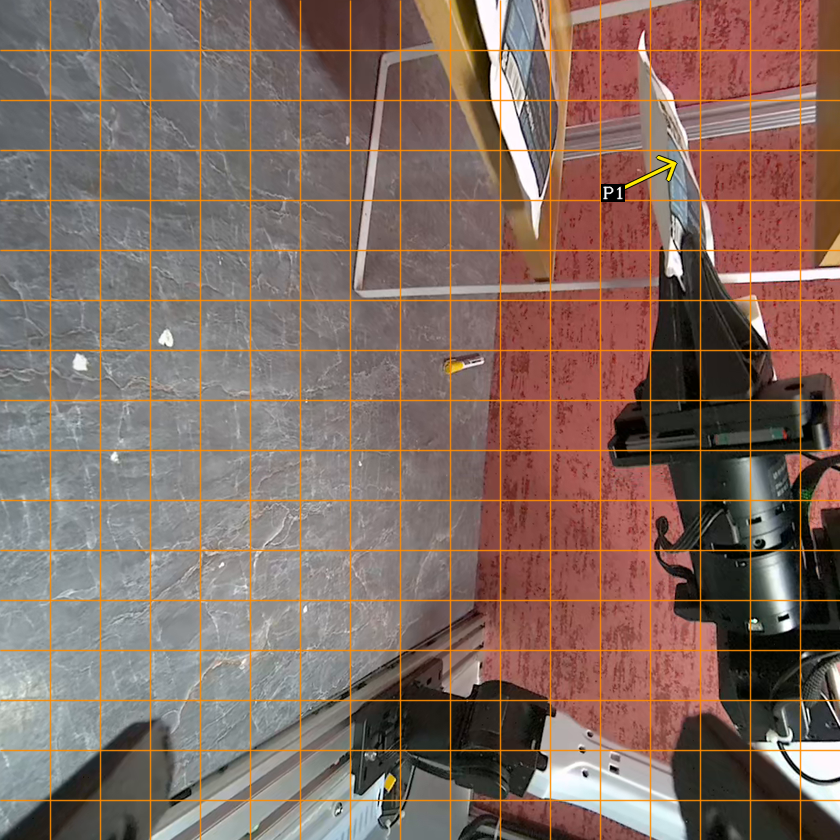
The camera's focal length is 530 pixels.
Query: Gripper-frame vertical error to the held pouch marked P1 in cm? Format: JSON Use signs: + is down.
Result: {"down_cm": -8.5}
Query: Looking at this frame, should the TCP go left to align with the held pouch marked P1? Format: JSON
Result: {"result": false}
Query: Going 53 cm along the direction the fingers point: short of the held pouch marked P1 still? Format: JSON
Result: {"result": false}
